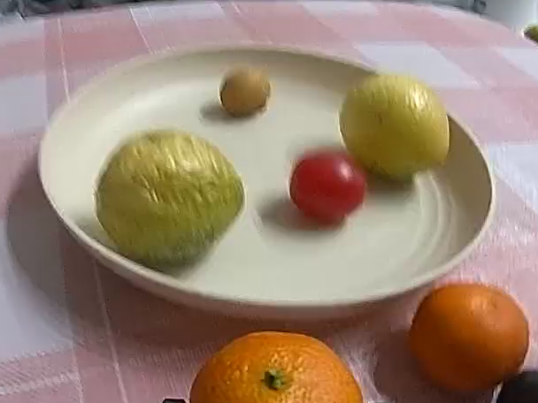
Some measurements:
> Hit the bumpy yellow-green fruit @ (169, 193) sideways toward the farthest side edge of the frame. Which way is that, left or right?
Right
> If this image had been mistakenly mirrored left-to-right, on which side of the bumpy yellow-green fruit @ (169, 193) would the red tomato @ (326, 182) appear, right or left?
Left
